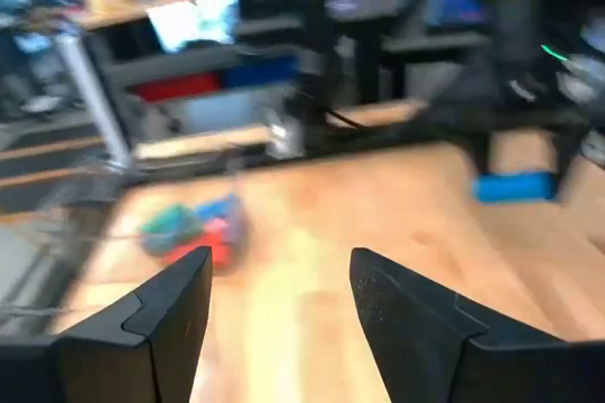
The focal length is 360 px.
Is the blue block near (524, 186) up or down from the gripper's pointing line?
down
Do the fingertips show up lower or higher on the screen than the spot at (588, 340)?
higher
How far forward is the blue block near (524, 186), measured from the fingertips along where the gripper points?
0.241m
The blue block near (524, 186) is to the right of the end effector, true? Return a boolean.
true
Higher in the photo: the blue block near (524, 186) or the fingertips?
the blue block near (524, 186)
